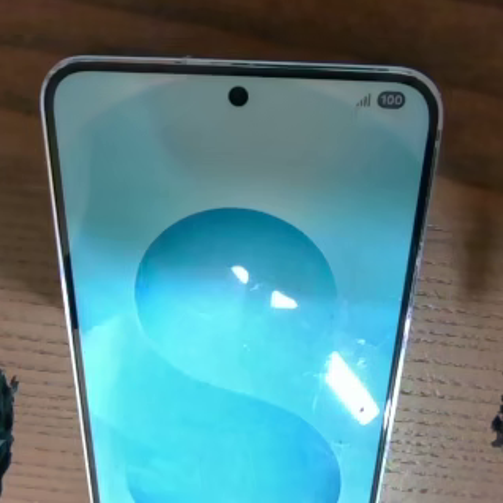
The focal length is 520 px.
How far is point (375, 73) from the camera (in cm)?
8.7
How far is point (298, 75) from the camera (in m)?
0.086
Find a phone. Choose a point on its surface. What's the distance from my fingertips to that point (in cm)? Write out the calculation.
Where the fingertips would meet: pixel (248, 401), depth ≈ 9.5 cm
Phone: pixel (241, 170), depth ≈ 9.1 cm
Forward = object depth − fingertip depth = 9.1 − 9.5 = -0.4 cm
Right of the fingertips ≈ -0.1 cm
Down from the fingertips ≈ -4.2 cm
Straight-line distance = √(forward² + right² + down²) = √((-0.4)² + (-0.1)² + (-4.2)²) = 4.2 cm
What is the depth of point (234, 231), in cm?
9.6
